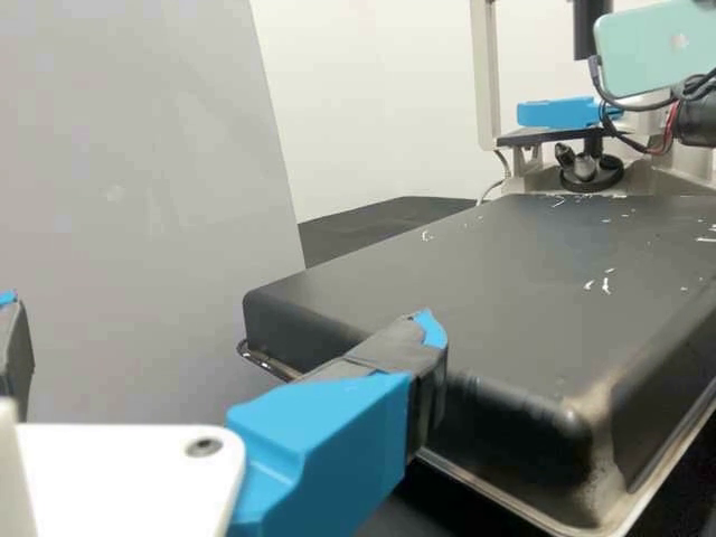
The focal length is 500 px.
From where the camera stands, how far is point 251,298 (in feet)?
1.205

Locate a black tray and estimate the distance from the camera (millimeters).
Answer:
[537,314], 262 millimeters

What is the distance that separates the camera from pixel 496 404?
20.2cm

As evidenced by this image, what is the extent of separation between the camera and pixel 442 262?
37.0cm

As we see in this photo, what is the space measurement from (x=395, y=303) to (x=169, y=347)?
185 mm

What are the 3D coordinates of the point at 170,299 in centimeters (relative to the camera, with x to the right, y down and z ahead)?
(-13.9, 2.2, 37.7)

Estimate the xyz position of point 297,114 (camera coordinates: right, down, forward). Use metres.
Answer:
(-0.149, -0.395, 1.272)

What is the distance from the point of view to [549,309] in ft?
0.872

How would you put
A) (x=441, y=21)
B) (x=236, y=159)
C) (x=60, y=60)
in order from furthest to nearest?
1. (x=441, y=21)
2. (x=236, y=159)
3. (x=60, y=60)

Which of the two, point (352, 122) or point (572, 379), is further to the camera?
point (352, 122)

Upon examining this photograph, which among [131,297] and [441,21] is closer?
[131,297]

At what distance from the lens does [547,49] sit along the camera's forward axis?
101.3 centimetres

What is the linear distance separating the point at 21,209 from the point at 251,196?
15.9 centimetres

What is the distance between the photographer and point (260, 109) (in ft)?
1.349

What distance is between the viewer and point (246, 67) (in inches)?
15.73

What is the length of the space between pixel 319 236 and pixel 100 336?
0.785 metres

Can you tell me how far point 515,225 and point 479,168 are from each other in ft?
2.754

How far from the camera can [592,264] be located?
31.8cm
